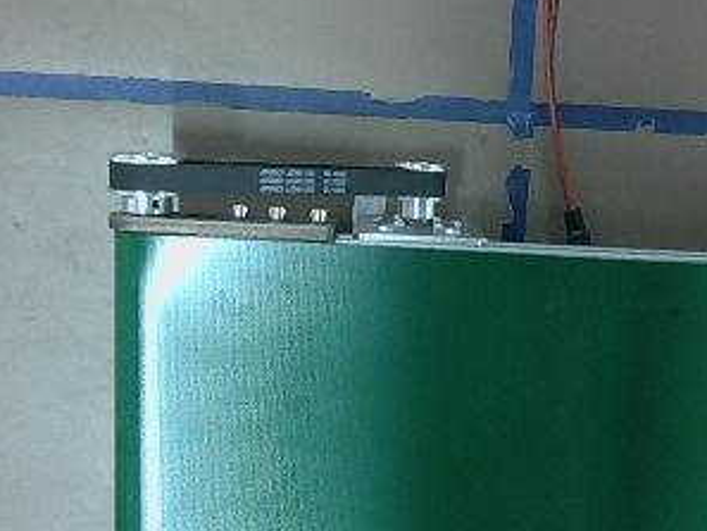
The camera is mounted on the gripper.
What's the range from the camera to the spot at <91, 167>?
Answer: 0.47 m
Give the depth of the spot at <572, 1> relative to the camera.
Answer: 0.45 m
How far from the spot at <572, 1> is the spot at <91, 167>?
Answer: 0.21 m
How far apart are the spot at <458, 115> and the spot at <22, 451> in real space, point to point?
Answer: 0.24 m
